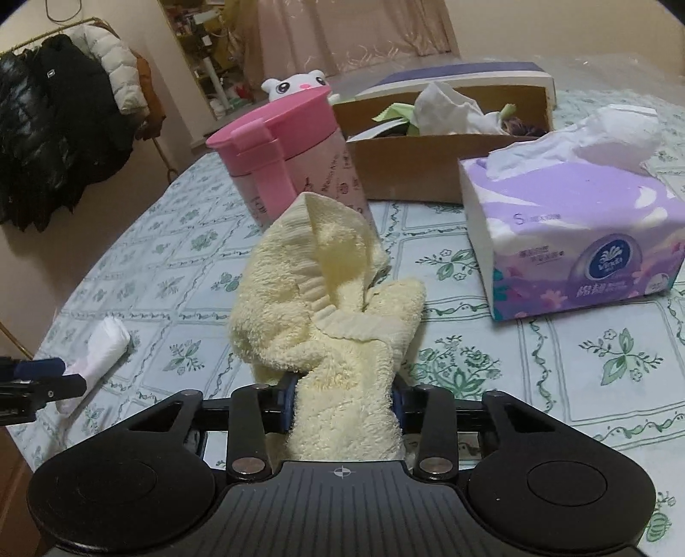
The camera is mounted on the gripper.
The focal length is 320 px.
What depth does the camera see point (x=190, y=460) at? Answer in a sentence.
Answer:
It's roughly 5 cm from the lens.
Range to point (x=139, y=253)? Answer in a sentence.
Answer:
I'd say 45 cm.
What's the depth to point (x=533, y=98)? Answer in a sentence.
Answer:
Its depth is about 30 cm.
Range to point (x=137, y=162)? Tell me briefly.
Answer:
125 cm.
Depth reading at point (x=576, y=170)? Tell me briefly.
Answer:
About 13 cm from the camera.
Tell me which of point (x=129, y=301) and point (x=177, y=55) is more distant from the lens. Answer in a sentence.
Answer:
Point (x=177, y=55) is the more distant one.
